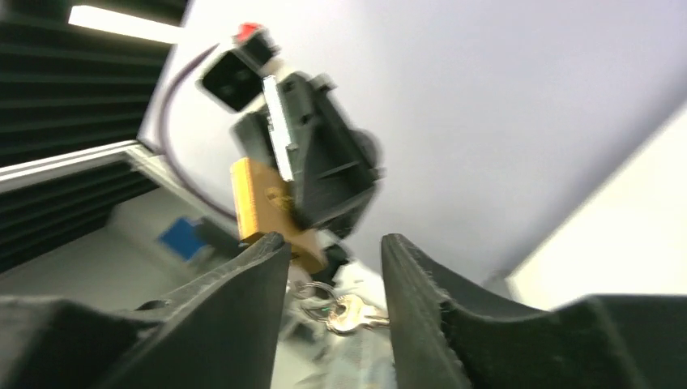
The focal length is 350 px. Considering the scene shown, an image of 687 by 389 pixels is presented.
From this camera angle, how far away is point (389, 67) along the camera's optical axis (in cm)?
71.8

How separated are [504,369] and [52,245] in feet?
13.803

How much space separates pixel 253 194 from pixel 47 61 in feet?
9.745

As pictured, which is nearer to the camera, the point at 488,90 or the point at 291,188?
the point at 291,188

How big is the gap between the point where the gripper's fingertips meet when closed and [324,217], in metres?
0.043

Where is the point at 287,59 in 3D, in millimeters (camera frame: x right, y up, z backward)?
(-116, 289, -755)

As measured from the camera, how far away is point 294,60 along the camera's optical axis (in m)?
0.751

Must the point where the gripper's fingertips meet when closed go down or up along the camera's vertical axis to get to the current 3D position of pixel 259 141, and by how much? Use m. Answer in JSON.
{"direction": "up", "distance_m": 0.055}

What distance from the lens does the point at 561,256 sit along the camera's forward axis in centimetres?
65.0

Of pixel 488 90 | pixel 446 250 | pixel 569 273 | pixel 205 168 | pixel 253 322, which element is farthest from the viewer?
pixel 205 168

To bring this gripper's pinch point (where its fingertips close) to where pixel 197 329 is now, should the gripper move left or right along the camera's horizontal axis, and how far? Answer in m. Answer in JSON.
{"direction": "left", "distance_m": 0.020}

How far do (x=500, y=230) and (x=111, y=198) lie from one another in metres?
3.782

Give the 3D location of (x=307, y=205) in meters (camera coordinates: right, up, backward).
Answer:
(-0.017, -0.006, -0.183)

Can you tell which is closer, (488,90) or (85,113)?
(488,90)

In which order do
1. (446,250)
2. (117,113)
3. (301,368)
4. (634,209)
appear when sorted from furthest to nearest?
1. (117,113)
2. (301,368)
3. (446,250)
4. (634,209)

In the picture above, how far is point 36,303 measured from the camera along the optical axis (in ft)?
0.112

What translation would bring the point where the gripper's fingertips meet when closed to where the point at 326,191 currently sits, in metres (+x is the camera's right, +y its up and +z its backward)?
(-0.005, 0.020, -0.060)

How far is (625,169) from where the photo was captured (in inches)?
25.17

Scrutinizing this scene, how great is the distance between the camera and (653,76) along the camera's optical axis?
2.071 ft

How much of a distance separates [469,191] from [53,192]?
350.6 cm

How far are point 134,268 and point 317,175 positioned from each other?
356.5 cm

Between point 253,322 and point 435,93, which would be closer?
point 253,322

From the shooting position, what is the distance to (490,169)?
74.2 centimetres

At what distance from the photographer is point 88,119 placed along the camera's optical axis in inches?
113.01

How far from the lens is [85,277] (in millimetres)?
3072

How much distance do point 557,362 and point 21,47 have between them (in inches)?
118.42

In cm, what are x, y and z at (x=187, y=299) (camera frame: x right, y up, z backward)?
(-3.4, -2.3, -7.8)
